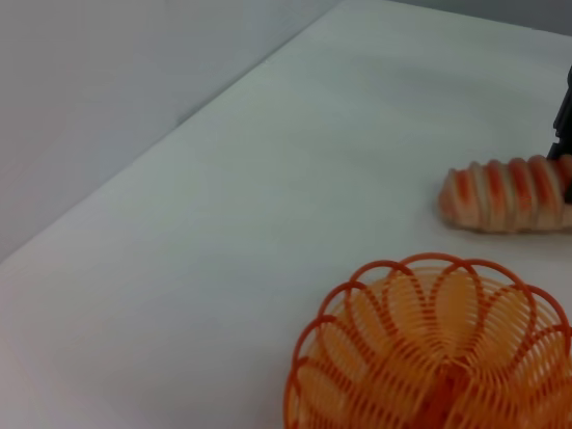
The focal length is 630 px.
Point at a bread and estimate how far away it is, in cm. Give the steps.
Location: (510, 198)
Edge pixels: (437, 197), (564, 192)
Apparent size = √((564 − 437)² + (197 − 192)²) = 127 px
Actual size ≈ 9.1 cm
Distance = focal length × actual size ÷ apparent size = 630 × 9.1 ÷ 127 = 45.1 cm
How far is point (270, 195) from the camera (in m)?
0.516
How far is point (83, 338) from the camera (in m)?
0.398
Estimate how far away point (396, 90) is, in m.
0.664
